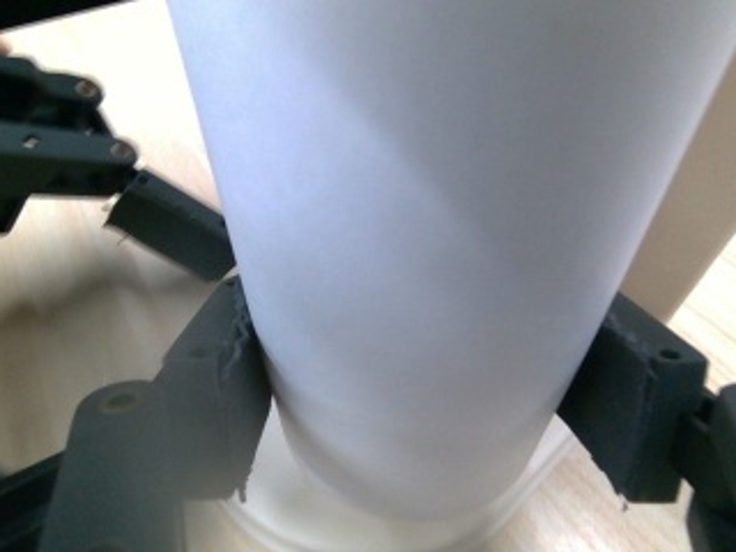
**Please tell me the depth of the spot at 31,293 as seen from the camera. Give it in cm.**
17.2cm

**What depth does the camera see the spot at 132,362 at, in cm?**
15.5cm

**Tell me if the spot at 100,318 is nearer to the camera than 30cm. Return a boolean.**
true

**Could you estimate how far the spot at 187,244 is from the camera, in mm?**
158mm

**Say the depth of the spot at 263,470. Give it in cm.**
13.0cm

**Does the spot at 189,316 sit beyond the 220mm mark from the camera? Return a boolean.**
false

